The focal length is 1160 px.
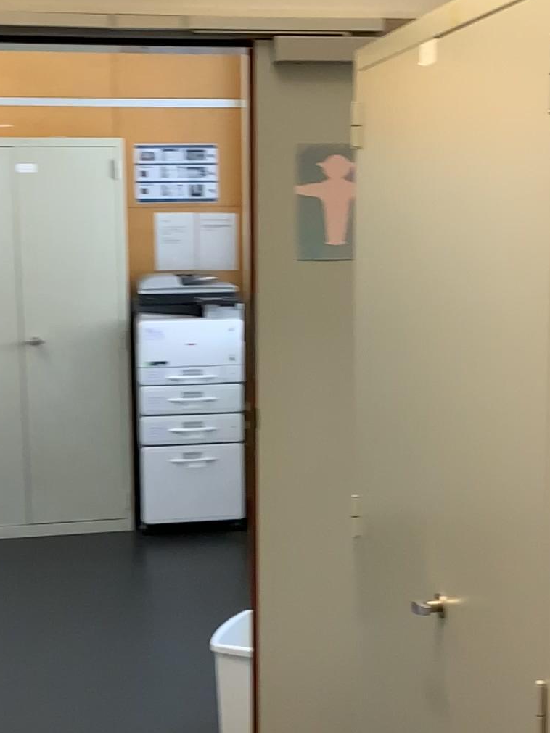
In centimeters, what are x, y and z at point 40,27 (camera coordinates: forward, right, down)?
(278, -56, -81)

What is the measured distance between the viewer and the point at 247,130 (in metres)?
3.01

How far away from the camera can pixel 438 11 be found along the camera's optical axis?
69.8 inches

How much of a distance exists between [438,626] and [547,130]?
860 mm

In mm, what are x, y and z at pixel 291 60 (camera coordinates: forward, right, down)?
(2932, 41, -772)

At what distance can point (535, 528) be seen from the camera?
1.47 metres

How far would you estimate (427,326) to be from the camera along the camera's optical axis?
74.2 inches

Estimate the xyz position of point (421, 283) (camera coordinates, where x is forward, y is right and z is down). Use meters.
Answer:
(1.90, 0.24, -0.14)

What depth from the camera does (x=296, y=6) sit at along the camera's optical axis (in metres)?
2.93

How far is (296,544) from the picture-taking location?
313cm

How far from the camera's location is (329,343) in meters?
3.06

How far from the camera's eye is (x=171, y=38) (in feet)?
9.37

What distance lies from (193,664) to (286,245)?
67.7 inches

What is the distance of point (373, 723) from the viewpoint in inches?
89.0
